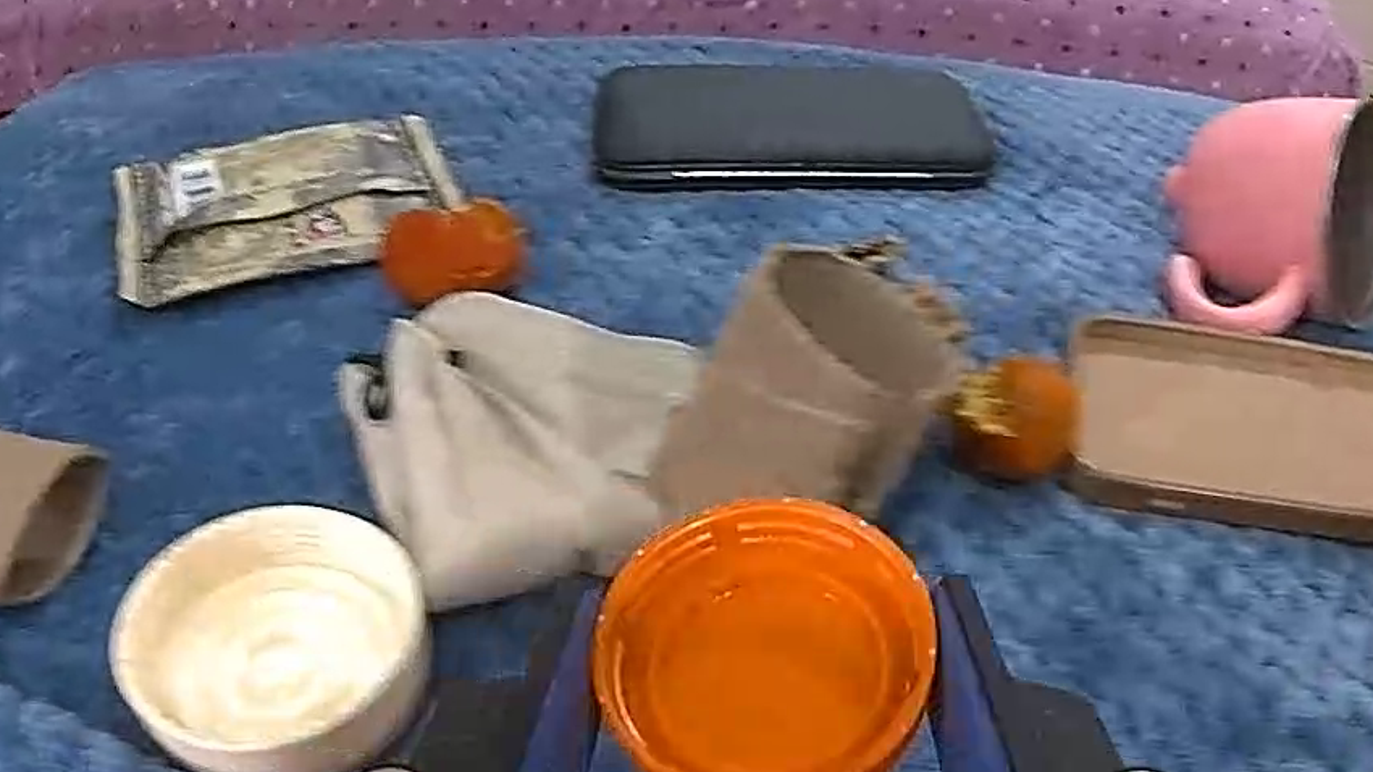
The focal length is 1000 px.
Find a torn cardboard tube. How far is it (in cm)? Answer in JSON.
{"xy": [819, 380], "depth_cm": 17.2}
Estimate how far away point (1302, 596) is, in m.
0.201
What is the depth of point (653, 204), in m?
0.352
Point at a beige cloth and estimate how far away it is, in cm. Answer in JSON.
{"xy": [520, 453], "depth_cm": 20.1}
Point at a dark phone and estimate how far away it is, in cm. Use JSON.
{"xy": [795, 130], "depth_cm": 37.5}
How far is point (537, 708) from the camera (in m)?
0.089
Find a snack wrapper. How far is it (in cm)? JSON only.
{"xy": [278, 210], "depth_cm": 31.1}
